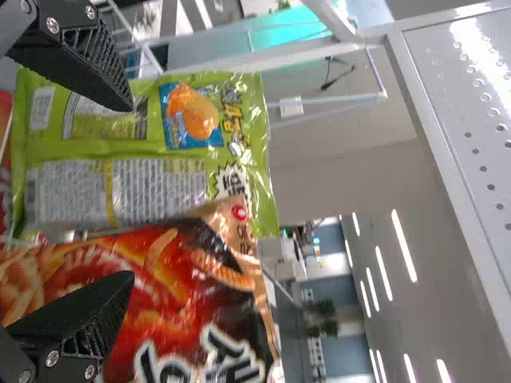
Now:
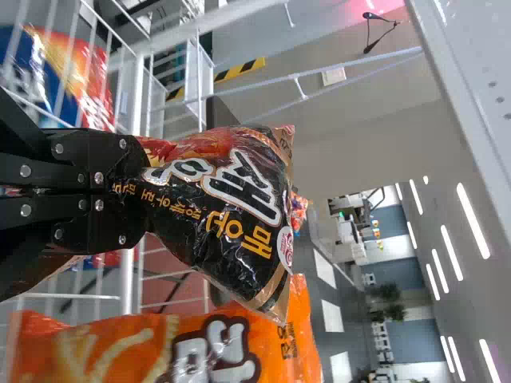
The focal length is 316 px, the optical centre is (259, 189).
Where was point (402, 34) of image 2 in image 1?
[358, 79]
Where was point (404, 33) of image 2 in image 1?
[360, 77]
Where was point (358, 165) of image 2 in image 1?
[310, 198]
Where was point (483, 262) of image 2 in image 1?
[411, 285]
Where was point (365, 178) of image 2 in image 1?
[314, 210]
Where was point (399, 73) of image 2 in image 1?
[354, 114]
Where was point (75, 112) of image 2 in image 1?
out of view
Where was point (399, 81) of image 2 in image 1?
[354, 123]
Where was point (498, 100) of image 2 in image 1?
out of view
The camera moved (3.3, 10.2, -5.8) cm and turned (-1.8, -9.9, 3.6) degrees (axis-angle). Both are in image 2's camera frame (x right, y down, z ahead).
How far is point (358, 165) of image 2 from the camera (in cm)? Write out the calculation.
Match in image 1: (310, 198)
Lens distortion: small
Corrected for the turn = (310, 198) rotated by (1.8, 9.9, -3.6) degrees = (368, 183)
Shift in y = 183 - 165 = 18 px
Pixels from centre = 183 - 189 = -6 px
Depth = (focal length * move down - pixels from centre * move ahead) / shift = (316 * 10.2 - (-6) * (-5.8)) / 18 = (3223.2 - 34.8) / 18 = 3188.4 / 18 = 177.1 cm
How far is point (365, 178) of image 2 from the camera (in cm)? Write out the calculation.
Match in image 1: (314, 210)
Lens distortion: small
Corrected for the turn = (314, 210) rotated by (1.8, 9.9, -3.6) degrees = (373, 195)
Shift in y = 195 - 178 = 17 px
Pixels from centre = 195 - 189 = 6 px
Depth = (focal length * move down - pixels from centre * move ahead) / shift = (316 * 10.2 - 6 * (-5.8)) / 17 = (3223.2 - (-34.8)) / 17 = 3258 / 17 = 191.6 cm
